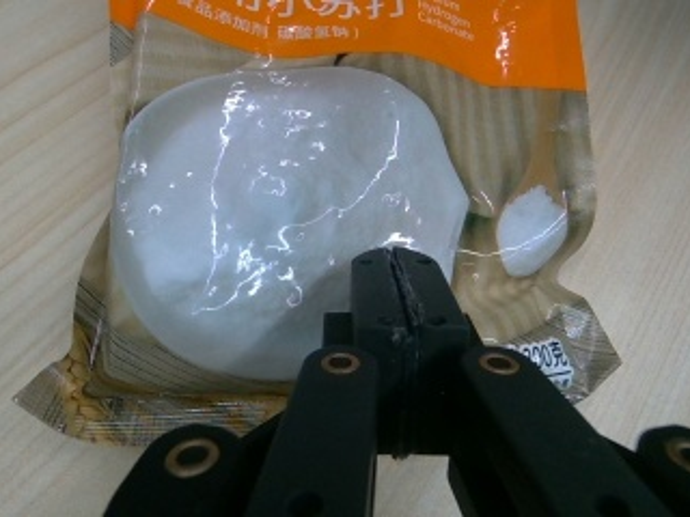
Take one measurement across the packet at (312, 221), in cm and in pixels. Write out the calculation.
Physical size ≈ 12.9 cm
Edges: (106, 221), (591, 221)
Size in pixels = 591 − 106 = 485 px
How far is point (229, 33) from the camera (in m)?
0.129
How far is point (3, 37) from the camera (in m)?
0.164
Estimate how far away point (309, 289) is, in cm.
11.0
